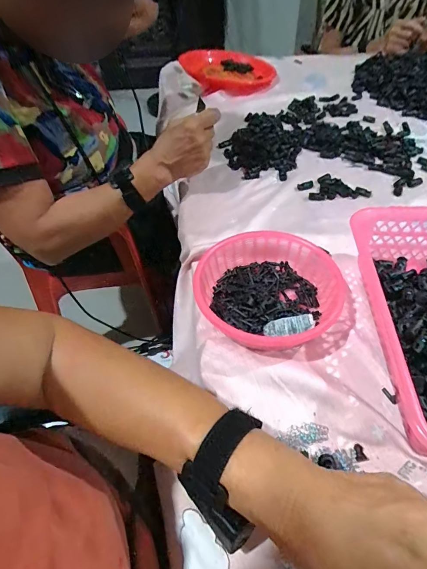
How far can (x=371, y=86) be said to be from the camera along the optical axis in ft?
2.870

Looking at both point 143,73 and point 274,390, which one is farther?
point 143,73

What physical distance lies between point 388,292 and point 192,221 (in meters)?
0.305

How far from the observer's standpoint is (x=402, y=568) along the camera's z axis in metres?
0.176

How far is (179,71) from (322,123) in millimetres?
428

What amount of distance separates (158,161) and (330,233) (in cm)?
28.7

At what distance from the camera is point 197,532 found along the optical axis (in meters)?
0.286

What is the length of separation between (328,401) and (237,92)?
2.661 ft

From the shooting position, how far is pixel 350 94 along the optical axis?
865 millimetres

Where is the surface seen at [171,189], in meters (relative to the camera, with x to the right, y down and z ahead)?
(-0.084, -0.188, 0.683)

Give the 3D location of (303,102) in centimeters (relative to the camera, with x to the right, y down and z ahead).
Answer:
(21.9, -44.2, 83.6)

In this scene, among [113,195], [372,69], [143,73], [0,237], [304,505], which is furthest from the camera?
[143,73]

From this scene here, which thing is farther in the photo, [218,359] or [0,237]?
[0,237]

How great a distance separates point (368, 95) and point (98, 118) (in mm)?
673

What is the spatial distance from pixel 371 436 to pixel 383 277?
20.2 centimetres

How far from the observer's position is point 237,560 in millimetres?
265

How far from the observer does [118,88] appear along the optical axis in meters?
2.246

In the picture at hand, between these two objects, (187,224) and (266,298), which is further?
(187,224)

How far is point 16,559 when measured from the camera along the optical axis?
0.194 metres

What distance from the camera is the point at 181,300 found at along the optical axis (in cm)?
50.9

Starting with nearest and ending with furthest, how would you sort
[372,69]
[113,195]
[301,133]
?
[113,195] < [301,133] < [372,69]

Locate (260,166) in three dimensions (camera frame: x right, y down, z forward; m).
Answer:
(0.089, -0.221, 0.642)

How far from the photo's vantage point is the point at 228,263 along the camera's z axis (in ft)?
1.497
